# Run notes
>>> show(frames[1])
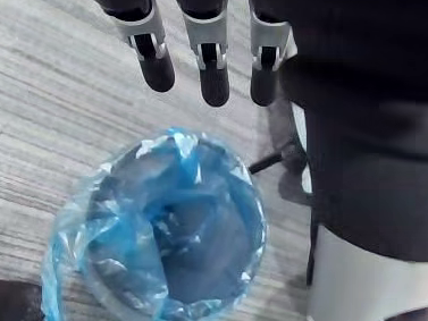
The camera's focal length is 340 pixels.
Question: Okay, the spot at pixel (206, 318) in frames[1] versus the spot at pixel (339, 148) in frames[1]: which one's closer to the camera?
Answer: The spot at pixel (339, 148) in frames[1].

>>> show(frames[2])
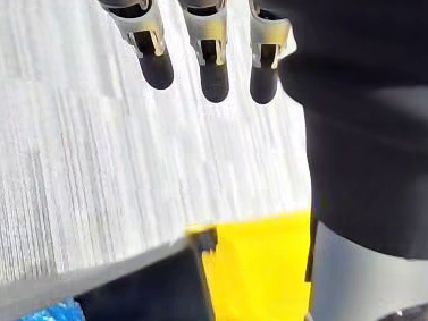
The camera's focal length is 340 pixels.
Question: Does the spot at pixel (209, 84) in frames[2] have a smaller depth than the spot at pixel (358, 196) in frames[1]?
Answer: No.

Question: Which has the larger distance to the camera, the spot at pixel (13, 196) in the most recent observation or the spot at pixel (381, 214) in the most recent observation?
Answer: The spot at pixel (13, 196) in the most recent observation.

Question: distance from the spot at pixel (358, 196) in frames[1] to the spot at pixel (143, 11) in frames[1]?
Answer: Approx. 9.7 centimetres.

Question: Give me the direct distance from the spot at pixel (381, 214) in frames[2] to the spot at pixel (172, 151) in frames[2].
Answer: Approx. 71.6 centimetres.

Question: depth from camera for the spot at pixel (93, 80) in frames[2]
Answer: Approx. 67.2 centimetres.

